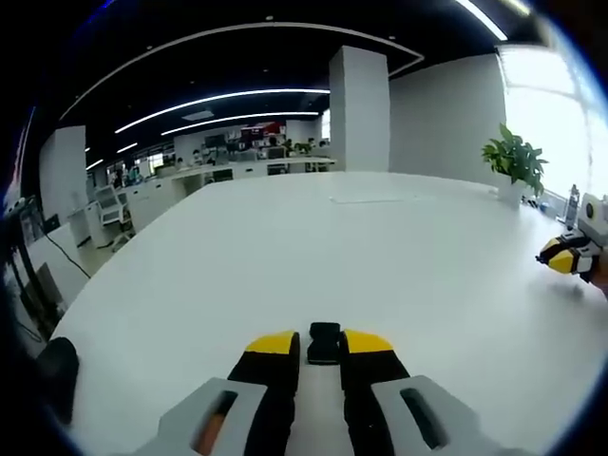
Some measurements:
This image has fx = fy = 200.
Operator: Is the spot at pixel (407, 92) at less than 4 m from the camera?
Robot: yes
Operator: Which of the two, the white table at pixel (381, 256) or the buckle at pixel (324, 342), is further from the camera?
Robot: the white table
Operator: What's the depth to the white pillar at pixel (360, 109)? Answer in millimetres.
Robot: roughly 2309 mm
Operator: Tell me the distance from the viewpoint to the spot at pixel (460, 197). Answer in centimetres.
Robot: roughly 57.0 cm
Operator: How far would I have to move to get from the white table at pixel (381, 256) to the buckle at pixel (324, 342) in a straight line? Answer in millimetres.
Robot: roughly 135 mm
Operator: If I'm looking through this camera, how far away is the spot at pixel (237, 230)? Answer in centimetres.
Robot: roughly 30.8 cm
